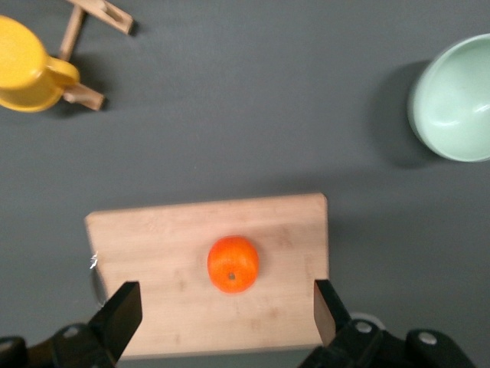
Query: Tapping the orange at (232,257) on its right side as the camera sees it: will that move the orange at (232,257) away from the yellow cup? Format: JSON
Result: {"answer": "no"}
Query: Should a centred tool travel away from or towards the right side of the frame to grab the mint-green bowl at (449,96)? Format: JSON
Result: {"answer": "towards"}
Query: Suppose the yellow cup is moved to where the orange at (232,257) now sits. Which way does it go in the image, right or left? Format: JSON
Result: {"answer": "right"}
